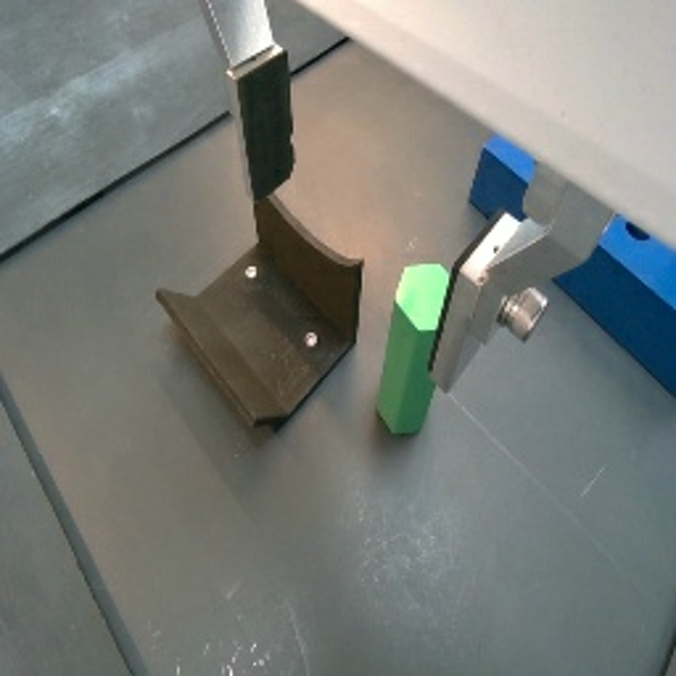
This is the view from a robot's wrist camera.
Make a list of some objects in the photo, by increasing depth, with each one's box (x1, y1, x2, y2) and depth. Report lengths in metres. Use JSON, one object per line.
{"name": "green hexagonal prism", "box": [378, 264, 449, 433], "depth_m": 0.264}
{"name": "blue block", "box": [470, 137, 676, 393], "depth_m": 0.321}

